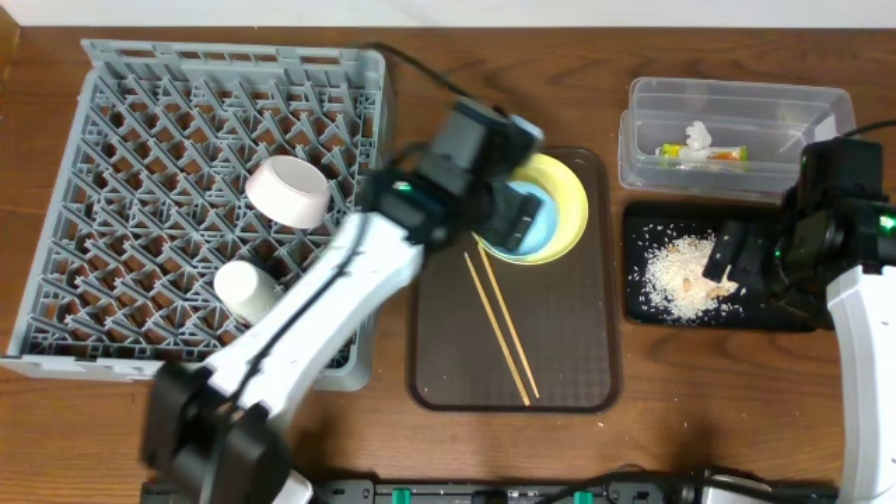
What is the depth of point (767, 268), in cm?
62.9
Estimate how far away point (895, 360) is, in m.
0.428
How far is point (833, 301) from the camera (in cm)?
48.3
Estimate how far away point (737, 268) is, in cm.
64.9
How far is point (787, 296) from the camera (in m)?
0.627
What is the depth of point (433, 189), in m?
0.534
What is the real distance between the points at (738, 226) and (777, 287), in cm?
8.3
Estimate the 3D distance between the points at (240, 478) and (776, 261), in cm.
50.7
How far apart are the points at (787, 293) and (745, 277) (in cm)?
4.2
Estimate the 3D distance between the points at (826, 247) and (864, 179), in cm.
9.4
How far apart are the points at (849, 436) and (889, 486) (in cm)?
5.4
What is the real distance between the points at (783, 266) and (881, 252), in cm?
14.4
